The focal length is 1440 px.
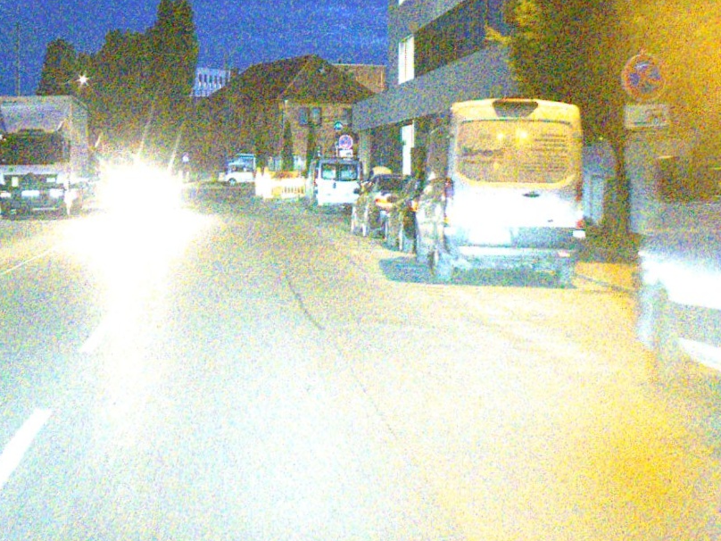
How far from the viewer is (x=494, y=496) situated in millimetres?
6897

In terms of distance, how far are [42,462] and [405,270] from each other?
15.4m

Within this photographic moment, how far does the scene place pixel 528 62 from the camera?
2968 centimetres

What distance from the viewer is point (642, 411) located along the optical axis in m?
9.56

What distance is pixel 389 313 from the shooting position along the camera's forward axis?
15621mm

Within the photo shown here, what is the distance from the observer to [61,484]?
6.98 meters

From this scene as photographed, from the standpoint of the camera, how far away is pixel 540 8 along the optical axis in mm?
28548

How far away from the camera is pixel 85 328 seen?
44.5ft

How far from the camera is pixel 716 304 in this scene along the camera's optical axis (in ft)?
31.9

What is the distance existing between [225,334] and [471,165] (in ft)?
25.3

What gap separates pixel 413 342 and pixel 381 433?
15.1ft

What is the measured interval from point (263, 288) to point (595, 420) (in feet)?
31.8

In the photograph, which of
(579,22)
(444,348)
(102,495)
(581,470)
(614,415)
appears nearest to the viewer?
(102,495)

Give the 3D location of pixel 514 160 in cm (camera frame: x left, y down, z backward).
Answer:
(-213, -146, -2009)

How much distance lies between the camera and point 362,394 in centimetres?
1000

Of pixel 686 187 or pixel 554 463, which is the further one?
pixel 686 187

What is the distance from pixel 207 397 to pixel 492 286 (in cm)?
1070

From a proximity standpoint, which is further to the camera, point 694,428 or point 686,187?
point 686,187

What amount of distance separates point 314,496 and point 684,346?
437 cm

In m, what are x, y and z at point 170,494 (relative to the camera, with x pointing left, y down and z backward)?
(0.92, 1.02, -6.97)

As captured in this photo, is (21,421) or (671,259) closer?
(21,421)

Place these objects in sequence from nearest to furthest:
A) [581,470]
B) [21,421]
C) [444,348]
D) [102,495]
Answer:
[102,495], [581,470], [21,421], [444,348]

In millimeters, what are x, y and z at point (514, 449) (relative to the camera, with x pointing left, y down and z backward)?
(-845, 937, -8119)
